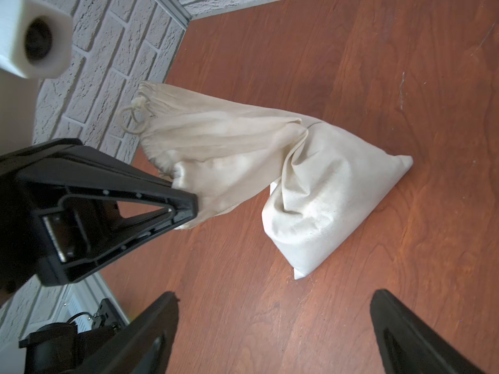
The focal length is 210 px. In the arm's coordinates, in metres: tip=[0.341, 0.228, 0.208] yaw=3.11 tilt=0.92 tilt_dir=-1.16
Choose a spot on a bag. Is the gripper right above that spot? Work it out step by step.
Bag: pixel (228, 148)
Going straight down, the gripper lands at: (355, 278)
Offset right in the picture ≈ -0.054 m
Offset up in the picture ≈ 0.093 m
Picture right, in the arm's axes = (cos(yaw), sin(yaw)) = (cos(3.11), sin(3.11)) = (-1.000, 0.032)
Picture up, in the arm's axes = (-sin(yaw), cos(yaw)) = (-0.032, -1.000)
Move = offset right · picture right + offset up · picture up = -0.054 · (-1.000, 0.032) + 0.093 · (-0.032, -1.000) = (0.051, -0.095) m
Target = tip + move = (0.341, 0.228) + (0.051, -0.095) = (0.392, 0.133) m
Distance to move = √(0.051² + (-0.095)²) = 0.108 m
Lined up (within 0.02 m)? 0.108 ≥ 0.02, so no
